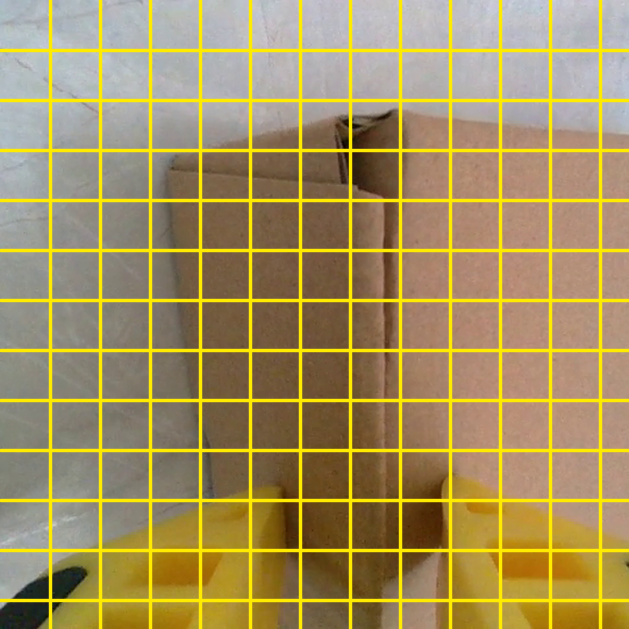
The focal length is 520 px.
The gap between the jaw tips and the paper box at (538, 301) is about 0.051 metres.
